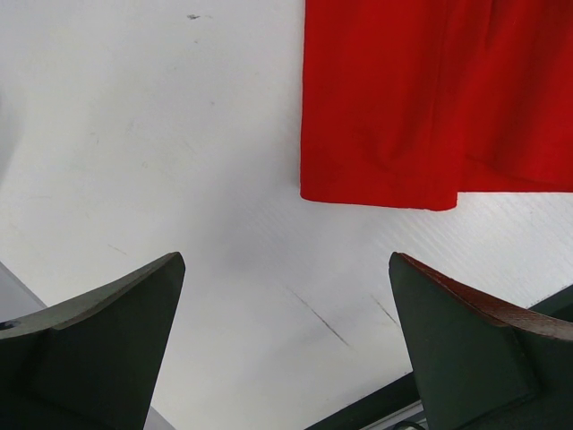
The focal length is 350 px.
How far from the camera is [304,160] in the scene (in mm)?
216

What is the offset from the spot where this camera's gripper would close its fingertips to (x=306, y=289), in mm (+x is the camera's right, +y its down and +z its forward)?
(15, 32, 103)

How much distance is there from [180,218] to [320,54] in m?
0.149

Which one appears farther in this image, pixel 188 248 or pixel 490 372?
pixel 188 248

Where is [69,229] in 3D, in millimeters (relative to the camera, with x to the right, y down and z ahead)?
(-186, 8, 296)

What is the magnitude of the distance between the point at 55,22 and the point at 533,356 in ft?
1.014

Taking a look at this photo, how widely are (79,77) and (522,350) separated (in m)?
0.290

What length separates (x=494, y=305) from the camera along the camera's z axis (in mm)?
88

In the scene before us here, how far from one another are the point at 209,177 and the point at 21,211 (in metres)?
0.189

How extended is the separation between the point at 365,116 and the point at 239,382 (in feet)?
0.787

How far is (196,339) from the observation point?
0.299 meters

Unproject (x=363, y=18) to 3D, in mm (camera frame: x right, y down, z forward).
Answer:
(39, -106, 183)

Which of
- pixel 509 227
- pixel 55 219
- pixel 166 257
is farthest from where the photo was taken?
pixel 55 219

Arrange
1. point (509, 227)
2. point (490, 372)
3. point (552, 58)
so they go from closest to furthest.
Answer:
point (490, 372)
point (552, 58)
point (509, 227)

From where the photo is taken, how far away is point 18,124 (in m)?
0.273

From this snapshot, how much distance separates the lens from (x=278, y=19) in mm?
198

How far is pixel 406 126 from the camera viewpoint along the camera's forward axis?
0.194 m

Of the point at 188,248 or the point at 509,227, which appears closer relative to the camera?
the point at 509,227

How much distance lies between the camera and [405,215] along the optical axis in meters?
0.216

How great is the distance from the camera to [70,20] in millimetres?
231

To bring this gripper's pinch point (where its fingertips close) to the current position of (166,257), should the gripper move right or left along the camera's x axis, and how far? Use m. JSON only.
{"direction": "left", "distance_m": 0.046}

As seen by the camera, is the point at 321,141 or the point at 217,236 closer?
the point at 321,141

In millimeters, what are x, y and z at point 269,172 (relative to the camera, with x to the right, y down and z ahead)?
(-13, -31, 230)

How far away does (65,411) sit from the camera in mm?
73

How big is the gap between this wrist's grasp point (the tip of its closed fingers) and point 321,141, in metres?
0.091

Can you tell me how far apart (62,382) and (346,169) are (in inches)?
6.87

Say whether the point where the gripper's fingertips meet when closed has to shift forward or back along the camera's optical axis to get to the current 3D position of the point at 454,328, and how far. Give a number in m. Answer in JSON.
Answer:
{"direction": "back", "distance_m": 0.057}
